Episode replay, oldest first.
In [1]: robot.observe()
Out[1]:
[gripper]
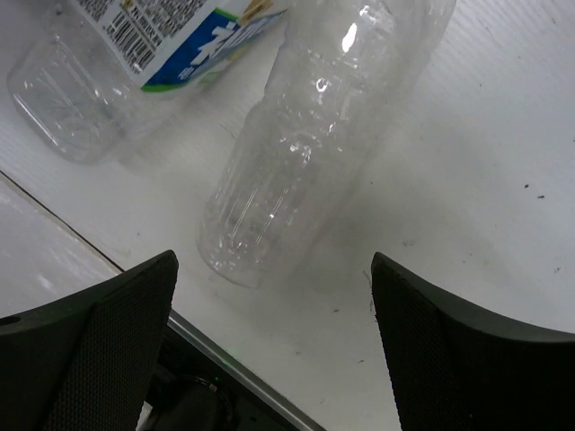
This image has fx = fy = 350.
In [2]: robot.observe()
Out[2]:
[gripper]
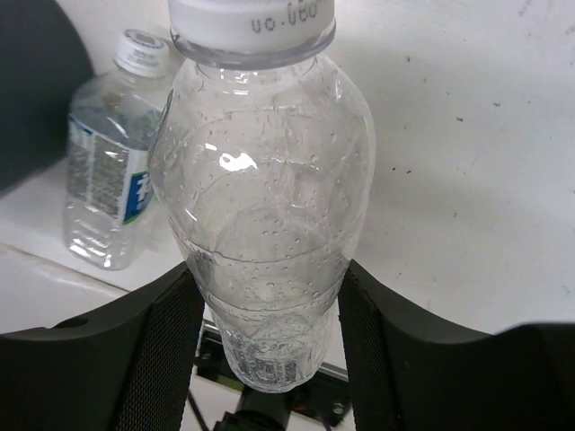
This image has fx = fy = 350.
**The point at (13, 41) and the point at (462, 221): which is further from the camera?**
the point at (462, 221)

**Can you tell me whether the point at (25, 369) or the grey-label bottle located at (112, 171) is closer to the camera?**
the point at (25, 369)

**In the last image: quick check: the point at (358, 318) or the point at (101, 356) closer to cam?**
the point at (101, 356)

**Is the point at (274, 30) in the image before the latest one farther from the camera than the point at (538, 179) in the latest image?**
no

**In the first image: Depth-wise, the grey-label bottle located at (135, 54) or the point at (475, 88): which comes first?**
the grey-label bottle located at (135, 54)

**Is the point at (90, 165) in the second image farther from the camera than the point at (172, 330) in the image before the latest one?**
no

